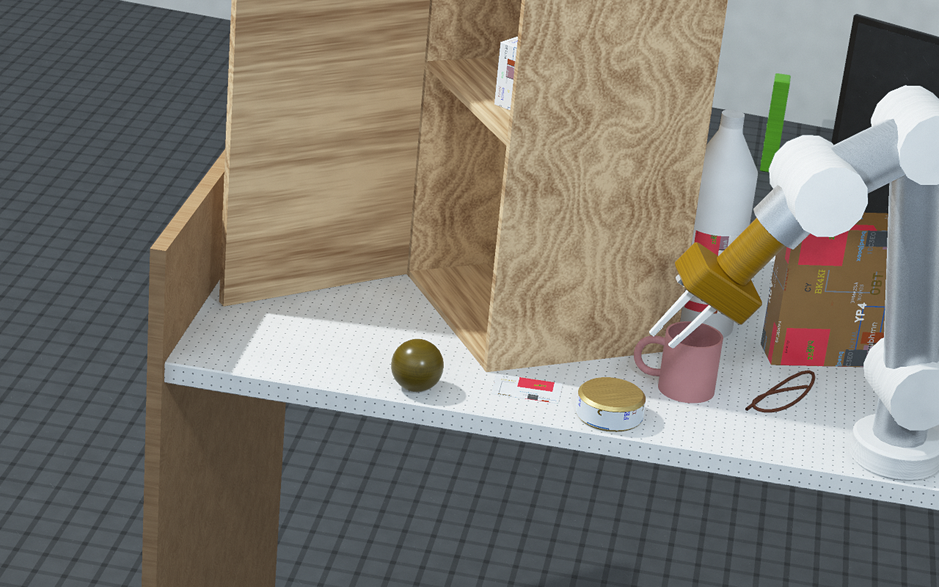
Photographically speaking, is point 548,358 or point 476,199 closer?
point 548,358

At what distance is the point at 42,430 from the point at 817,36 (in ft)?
9.269

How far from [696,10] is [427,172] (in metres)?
0.481

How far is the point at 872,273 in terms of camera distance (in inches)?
109.85

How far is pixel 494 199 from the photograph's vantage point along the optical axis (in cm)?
297.5

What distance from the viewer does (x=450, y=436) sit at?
447.5 centimetres

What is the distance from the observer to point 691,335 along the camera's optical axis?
2.758 meters

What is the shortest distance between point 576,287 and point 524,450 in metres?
1.744

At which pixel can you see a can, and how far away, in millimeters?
(610, 404), 2626 millimeters

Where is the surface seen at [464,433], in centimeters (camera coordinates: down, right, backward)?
(29.5, -1.0, -449.4)

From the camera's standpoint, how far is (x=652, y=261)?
9.085ft

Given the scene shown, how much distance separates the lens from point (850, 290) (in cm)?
279.8

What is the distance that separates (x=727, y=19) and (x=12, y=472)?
287.3cm

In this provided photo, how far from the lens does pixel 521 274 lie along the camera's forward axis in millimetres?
2700

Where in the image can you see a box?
(828, 298)

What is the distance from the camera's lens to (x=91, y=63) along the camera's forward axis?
623.4cm

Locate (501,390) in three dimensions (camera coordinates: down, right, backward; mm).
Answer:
(123, 40, -2705)

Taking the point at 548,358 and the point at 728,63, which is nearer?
the point at 548,358
